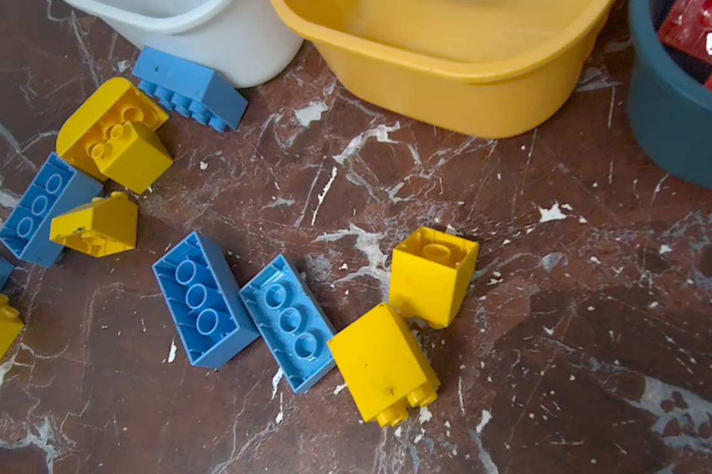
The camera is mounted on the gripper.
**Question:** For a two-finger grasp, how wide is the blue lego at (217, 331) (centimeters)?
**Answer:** That'd be about 3.9 cm.

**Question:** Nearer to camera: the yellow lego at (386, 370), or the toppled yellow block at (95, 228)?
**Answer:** The nearer one is the yellow lego.

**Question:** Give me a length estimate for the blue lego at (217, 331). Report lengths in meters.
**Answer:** About 0.071 m.

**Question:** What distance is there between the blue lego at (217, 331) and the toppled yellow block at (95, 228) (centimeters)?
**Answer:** Roughly 10.5 cm.

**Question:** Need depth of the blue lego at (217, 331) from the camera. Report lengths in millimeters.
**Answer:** Looks like 223 mm.

